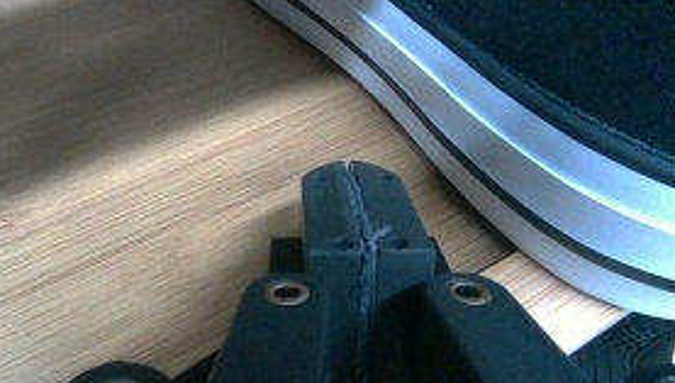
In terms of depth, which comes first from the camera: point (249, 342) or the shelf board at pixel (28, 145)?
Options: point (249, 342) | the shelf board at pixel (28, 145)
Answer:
point (249, 342)
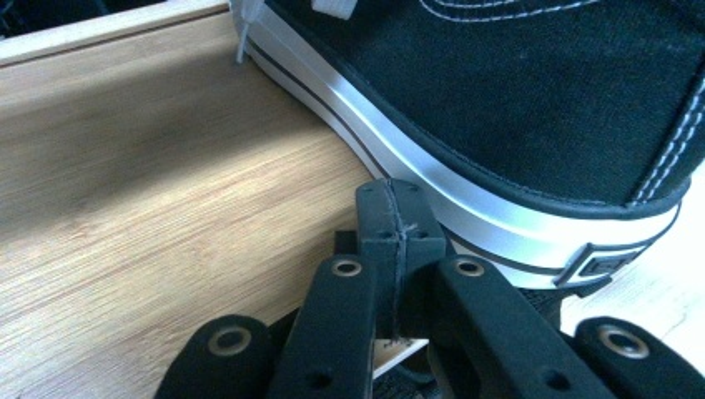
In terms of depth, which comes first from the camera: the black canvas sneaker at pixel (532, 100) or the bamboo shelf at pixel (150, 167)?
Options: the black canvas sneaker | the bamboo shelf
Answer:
the black canvas sneaker
